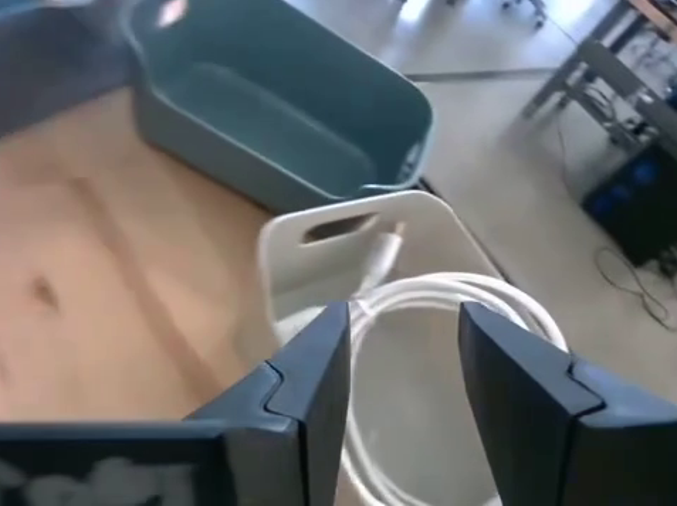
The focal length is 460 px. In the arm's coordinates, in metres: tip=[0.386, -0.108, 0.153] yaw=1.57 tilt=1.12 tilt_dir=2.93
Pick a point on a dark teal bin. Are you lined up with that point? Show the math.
Dark teal bin: pixel (267, 101)
Going straight down, the gripper lands at: (256, 489)
Error right in the image ≈ -0.045 m, after correcting for the viewing angle (in raw pixels, the point is right of the landing spot)
Error up in the image ≈ 0.300 m
Image right, in the arm's axes = (cos(yaw), sin(yaw)) = (cos(1.57), sin(1.57)) = (0.001, 1.000)
Image up, in the arm's axes = (-sin(yaw), cos(yaw)) = (-1.000, 0.001)
Move = error right × image right + error up × image up = -0.045 × (0.001, 1.000) + 0.300 × (-1.000, 0.001) = (-0.300, -0.045) m
Goal = tip + move = (0.386, -0.108) + (-0.300, -0.045) = (0.086, -0.153) m
Length of the move = √((-0.300)² + (-0.045)²) = 0.303 m
Lined up (within 0.02 m)? 0.303 ≥ 0.02, so no
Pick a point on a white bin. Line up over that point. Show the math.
White bin: pixel (416, 420)
Going straight down, the gripper lands at: (256, 489)
Error right in the image ≈ 0.092 m
Error up in the image ≈ 0.050 m
Image right, in the arm's axes = (cos(yaw), sin(yaw)) = (cos(1.57), sin(1.57)) = (0.001, 1.000)
Image up, in the arm's axes = (-sin(yaw), cos(yaw)) = (-1.000, 0.001)
Move = error right × image right + error up × image up = 0.092 × (0.001, 1.000) + 0.050 × (-1.000, 0.001) = (-0.050, 0.092) m
Goal = tip + move = (0.386, -0.108) + (-0.050, 0.092) = (0.336, -0.016) m
Length of the move = √((-0.050)² + 0.092²) = 0.105 m
Lined up before moving (within 0.02 m)? 0.105 ≥ 0.02, so no
